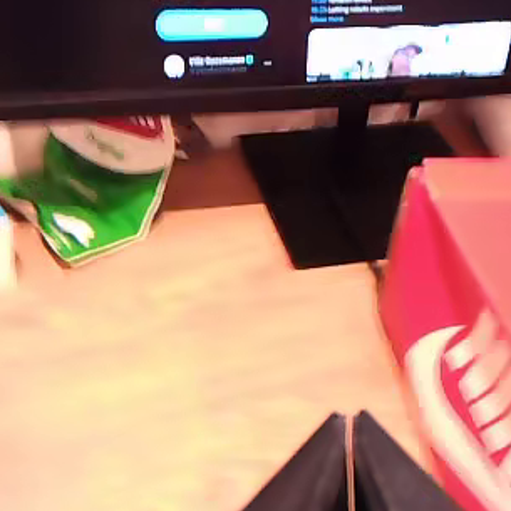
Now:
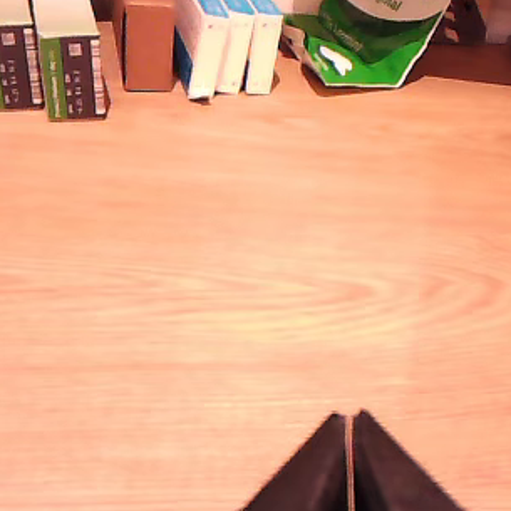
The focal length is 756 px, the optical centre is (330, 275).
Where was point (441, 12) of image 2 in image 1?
[166, 165]
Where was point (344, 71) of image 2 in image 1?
[86, 240]
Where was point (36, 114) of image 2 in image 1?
out of view
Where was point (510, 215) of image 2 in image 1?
[269, 376]
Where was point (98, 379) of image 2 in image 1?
out of view
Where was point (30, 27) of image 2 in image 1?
out of view
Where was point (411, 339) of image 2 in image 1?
out of view
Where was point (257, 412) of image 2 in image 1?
out of view
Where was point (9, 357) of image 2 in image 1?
out of view
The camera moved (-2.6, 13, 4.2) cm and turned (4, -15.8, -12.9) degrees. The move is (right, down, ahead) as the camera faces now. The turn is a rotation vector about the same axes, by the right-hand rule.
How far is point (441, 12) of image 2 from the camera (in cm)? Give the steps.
In image 1: (166, 165)
Lens distortion: small
Without the rotation = (166, 165) rotated by (-4, 15.8, 12.9) degrees = (398, 210)
Disparity in y = 210 − 12 = 198 px
Pixels from centre = 210 − 275 = -65 px
Depth = (focal length × move down − pixels from centre × move ahead) / disparity = (756 × 13 − (-65) × 4.2) / 198 = (9828 − (-273)) / 198 = 10101 / 198 = 51.0 cm
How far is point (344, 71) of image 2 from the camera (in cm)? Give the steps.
In image 1: (86, 240)
Lens distortion: small
Without the rotation = (86, 240) rotated by (-4, 15.8, 12.9) degrees = (308, 265)
Disparity in y = 265 − 71 = 194 px
Pixels from centre = 265 − 275 = -10 px
Depth = (focal length × move down − pixels from centre × move ahead) / disparity = (756 × 13 − (-10) × 4.2) / 194 = (9828 − (-42)) / 194 = 9870 / 194 = 50.9 cm
